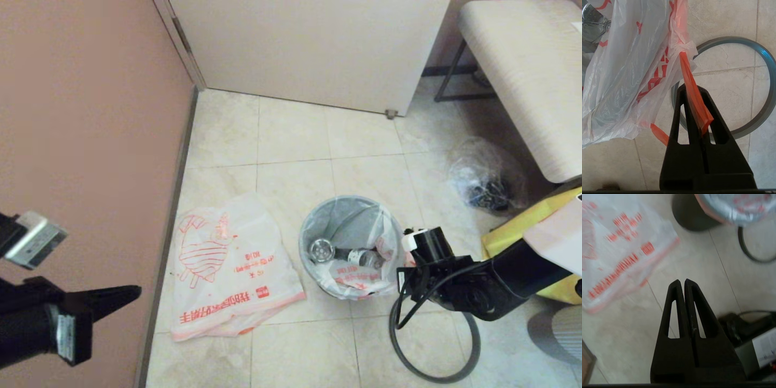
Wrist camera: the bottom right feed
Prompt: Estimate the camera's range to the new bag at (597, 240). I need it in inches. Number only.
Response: 21.8

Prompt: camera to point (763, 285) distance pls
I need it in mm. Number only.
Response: 811

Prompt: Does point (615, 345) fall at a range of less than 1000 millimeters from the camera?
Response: yes

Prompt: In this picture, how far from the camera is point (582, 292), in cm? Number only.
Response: 51.9

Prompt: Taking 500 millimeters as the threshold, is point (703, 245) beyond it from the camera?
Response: yes

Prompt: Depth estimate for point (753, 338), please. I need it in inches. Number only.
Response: 19.7

